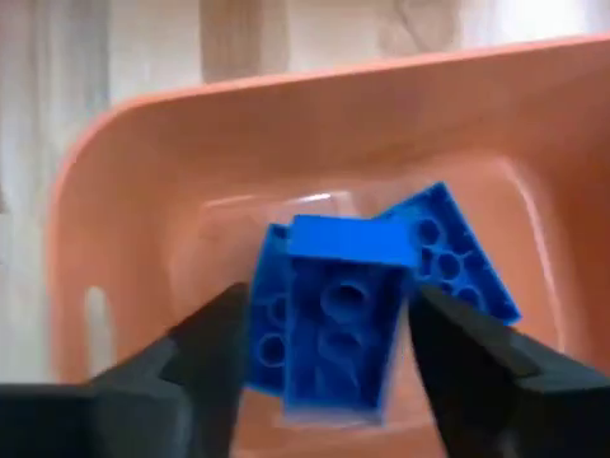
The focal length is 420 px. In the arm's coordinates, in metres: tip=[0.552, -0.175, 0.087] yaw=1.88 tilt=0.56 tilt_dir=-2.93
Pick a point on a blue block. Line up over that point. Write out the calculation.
Blue block: at (337, 327)
Where the gripper would land: (324, 302)
Offset right in the picture ≈ 0.003 m
Offset up in the picture ≈ -0.006 m
Picture right, in the arm's axes = (cos(yaw), sin(yaw)) = (cos(1.88), sin(1.88)) = (-0.304, 0.953)
Picture up, in the arm's axes = (-sin(yaw), cos(yaw)) = (-0.953, -0.304)
Move = offset right · picture right + offset up · picture up = 0.003 · (-0.304, 0.953) + (-0.006) · (-0.953, -0.304) = (0.005, 0.005) m
New position = tip + move = (0.552, -0.175) + (0.005, 0.005) = (0.557, -0.170) m
Length of the move = √(0.005² + 0.005²) = 0.007 m
Already lined up (within 0.02 m)? 0.007 < 0.02, so yes
